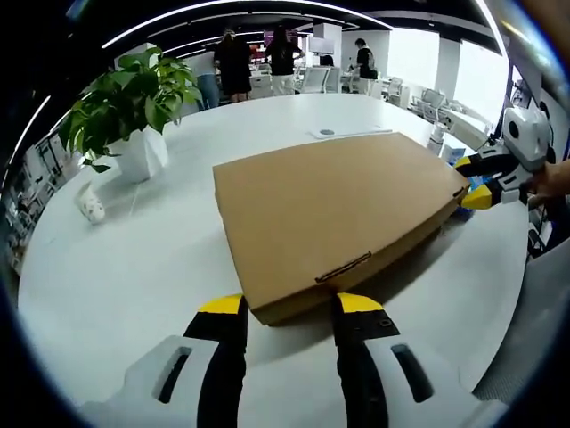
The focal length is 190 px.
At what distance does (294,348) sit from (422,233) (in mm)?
159

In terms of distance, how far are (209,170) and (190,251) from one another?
7.66 inches

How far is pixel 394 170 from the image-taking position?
0.166 metres

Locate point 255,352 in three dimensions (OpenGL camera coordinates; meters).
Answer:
(-0.035, -0.133, -0.139)

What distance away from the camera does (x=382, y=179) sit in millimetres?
155

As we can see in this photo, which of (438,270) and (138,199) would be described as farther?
(138,199)

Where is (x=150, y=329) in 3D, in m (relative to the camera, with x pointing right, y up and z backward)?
(-0.165, -0.137, -0.139)

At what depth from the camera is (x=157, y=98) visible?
26.3 centimetres

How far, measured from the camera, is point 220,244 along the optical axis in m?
0.229

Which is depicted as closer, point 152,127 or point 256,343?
point 256,343

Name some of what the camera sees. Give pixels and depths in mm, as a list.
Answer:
- white table (134, 267): 194 mm

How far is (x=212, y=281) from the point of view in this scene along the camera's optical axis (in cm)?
19.2

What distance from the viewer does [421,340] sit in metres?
0.129

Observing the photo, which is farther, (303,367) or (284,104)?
(284,104)

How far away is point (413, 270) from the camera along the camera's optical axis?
0.628 feet

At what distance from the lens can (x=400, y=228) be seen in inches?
4.74

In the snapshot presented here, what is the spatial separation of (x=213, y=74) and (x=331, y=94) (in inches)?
78.87

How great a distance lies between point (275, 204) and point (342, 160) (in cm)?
8.7
